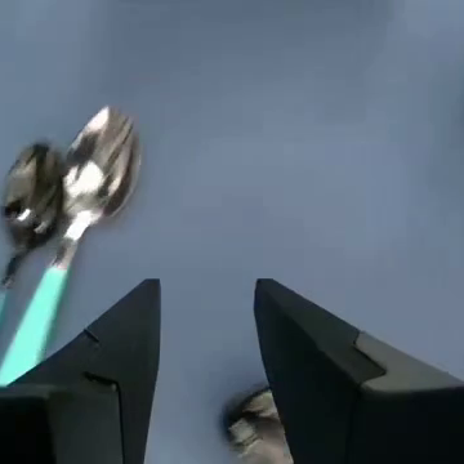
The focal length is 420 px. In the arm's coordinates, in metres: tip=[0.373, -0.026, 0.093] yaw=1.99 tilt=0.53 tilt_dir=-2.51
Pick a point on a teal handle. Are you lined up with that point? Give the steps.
Teal handle: pixel (27, 348)
Going straight down, the gripper lands at: (227, 299)
Offset right in the image ≈ -0.092 m
Offset up in the image ≈ -0.022 m
Image right, in the arm's axes = (cos(yaw), sin(yaw)) = (cos(1.99), sin(1.99)) = (-0.407, 0.913)
Image up, in the arm's axes = (-sin(yaw), cos(yaw)) = (-0.913, -0.407)
Move = offset right × image right + offset up × image up = -0.092 × (-0.407, 0.913) + (-0.022) × (-0.913, -0.407) = (0.058, -0.075) m
Goal = tip + move = (0.373, -0.026) + (0.058, -0.075) = (0.431, -0.101) m
Length of the move = √(0.058² + (-0.075)²) = 0.095 m
Lined up (within 0.02 m)? 0.095 ≥ 0.02, so no
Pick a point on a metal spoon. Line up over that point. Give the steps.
Metal spoon: pixel (32, 201)
Going straight down, the gripper lands at: (227, 299)
Offset right in the image ≈ -0.093 m
Offset up in the image ≈ 0.047 m
Image right, in the arm's axes = (cos(yaw), sin(yaw)) = (cos(1.99), sin(1.99)) = (-0.407, 0.913)
Image up, in the arm's axes = (-sin(yaw), cos(yaw)) = (-0.913, -0.407)
Move = offset right × image right + offset up × image up = -0.093 × (-0.407, 0.913) + 0.047 × (-0.913, -0.407) = (-0.005, -0.104) m
Goal = tip + move = (0.373, -0.026) + (-0.005, -0.104) = (0.368, -0.130) m
Length of the move = √((-0.005)² + (-0.104)²) = 0.104 m
Lined up to begin with (within 0.02 m)? 0.104 ≥ 0.02, so no
